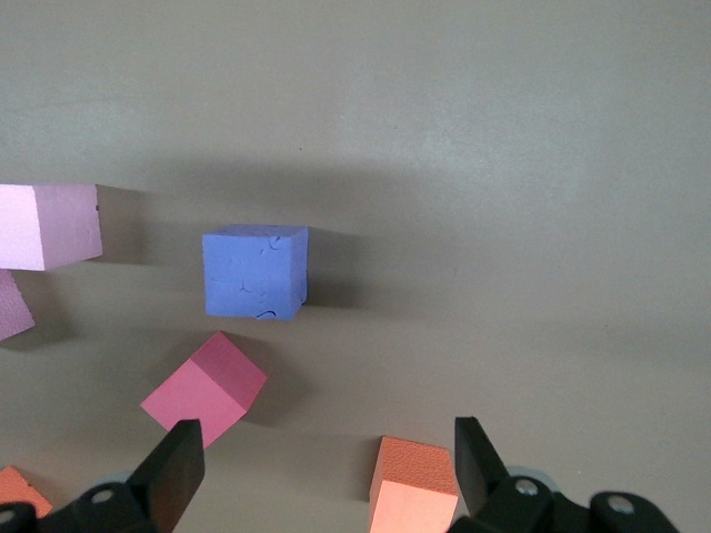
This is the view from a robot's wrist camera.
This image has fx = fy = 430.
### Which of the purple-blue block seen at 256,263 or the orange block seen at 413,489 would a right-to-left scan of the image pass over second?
The purple-blue block

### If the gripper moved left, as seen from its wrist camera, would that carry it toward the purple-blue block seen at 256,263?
Yes

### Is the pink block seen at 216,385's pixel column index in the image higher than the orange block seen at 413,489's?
No

